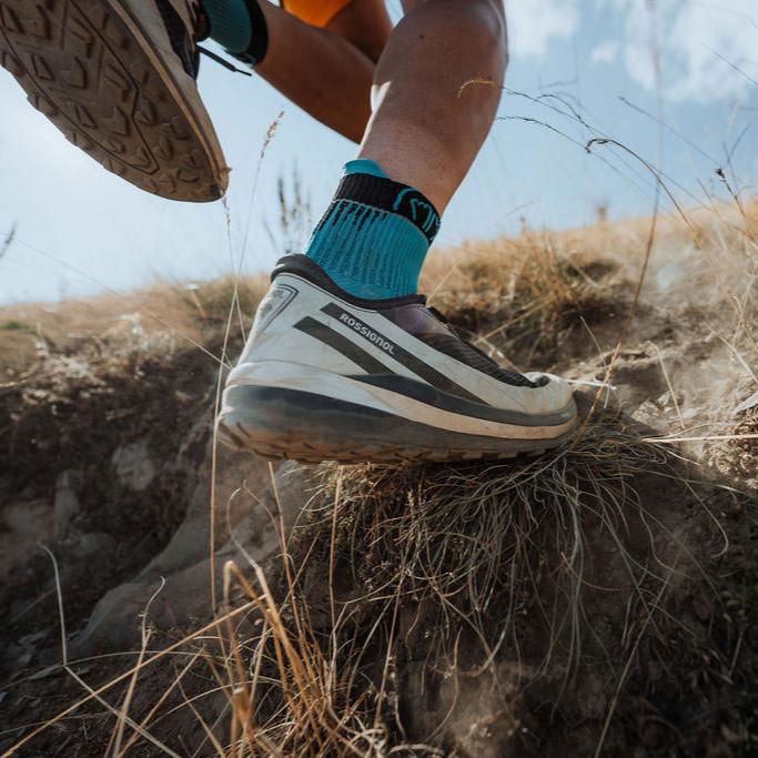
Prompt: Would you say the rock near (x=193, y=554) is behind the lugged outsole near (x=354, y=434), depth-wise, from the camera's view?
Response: Yes

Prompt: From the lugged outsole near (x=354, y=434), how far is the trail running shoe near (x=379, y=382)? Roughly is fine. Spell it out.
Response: Forty-six millimetres

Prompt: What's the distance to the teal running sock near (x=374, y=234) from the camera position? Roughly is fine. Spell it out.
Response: Five hundred thirty-five millimetres

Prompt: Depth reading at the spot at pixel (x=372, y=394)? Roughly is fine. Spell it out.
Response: Four hundred seventy-seven millimetres

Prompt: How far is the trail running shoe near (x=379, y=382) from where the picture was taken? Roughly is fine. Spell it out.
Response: Four hundred eighty-five millimetres

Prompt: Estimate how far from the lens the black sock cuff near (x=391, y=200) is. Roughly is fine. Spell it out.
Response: Five hundred thirty-three millimetres

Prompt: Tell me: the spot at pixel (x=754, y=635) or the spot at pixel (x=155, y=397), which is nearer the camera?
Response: The spot at pixel (x=754, y=635)

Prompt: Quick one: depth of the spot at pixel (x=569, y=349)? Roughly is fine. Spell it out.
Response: Eight hundred twenty-four millimetres

